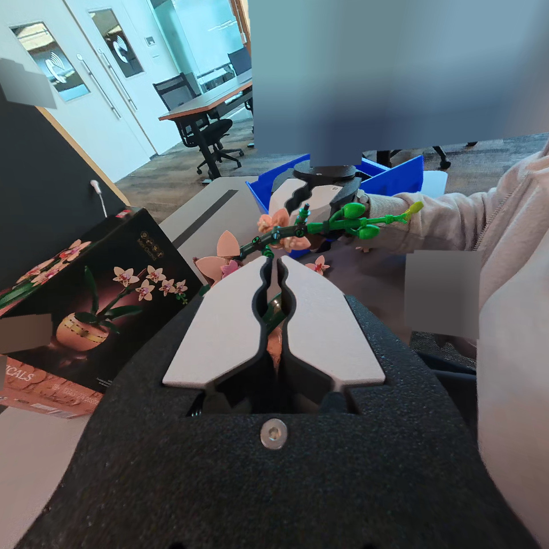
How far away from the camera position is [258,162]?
9.467 ft

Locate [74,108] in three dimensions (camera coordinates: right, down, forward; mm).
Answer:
(-3058, -2537, 3526)

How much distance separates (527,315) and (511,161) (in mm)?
2098

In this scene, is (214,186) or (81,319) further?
(214,186)

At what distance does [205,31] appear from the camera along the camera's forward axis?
4.30 m

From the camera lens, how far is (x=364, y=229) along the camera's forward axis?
0.503 feet

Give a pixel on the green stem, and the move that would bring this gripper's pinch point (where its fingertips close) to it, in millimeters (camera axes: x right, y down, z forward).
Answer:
(292, 230), offset (14, -24, 29)

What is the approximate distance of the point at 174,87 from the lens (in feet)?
8.70

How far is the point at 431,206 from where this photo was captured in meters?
0.32

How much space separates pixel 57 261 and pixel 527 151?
2536 millimetres

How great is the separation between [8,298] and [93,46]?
5.41 metres

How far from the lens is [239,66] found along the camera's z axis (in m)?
3.12

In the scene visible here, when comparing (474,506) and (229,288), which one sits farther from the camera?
(229,288)

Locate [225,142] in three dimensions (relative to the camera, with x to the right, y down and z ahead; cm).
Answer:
(-82.9, -224.4, 391.7)

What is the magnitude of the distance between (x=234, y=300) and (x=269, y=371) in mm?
250

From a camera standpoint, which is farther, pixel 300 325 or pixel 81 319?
pixel 81 319

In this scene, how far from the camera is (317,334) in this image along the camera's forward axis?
7.8cm

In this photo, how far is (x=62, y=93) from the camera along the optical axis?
338.4cm
